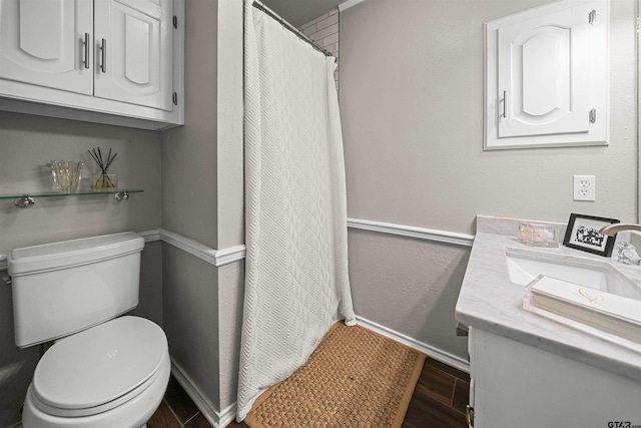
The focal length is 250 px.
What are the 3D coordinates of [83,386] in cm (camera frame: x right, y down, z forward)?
(-78, 57, 84)

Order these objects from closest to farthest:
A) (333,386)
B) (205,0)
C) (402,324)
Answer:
(205,0), (333,386), (402,324)

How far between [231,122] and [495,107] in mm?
1349

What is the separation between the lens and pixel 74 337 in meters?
1.06

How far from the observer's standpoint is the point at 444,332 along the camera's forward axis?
1.57 metres

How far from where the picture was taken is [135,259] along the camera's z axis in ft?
4.31

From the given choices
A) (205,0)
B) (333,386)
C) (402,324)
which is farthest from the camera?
(402,324)

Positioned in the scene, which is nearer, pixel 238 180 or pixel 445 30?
pixel 238 180

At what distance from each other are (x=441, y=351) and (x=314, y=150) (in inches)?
59.3

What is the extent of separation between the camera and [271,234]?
1307 millimetres

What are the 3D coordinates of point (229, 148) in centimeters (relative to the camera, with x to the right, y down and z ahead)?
(-41, -29, 114)

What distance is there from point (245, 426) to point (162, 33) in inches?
75.9

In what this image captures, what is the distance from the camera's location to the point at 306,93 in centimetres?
158

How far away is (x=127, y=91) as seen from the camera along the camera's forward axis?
114 cm

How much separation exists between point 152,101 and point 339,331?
1.81 metres

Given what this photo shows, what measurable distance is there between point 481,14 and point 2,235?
255cm

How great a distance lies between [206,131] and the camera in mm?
1159

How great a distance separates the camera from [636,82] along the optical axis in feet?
3.43

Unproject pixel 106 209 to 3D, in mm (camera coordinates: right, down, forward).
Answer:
(-1180, -22, 1392)

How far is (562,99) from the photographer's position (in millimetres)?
1175

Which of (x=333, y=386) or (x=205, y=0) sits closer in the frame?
(x=205, y=0)

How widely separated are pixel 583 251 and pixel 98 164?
7.70ft

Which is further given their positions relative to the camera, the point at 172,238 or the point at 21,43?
the point at 172,238
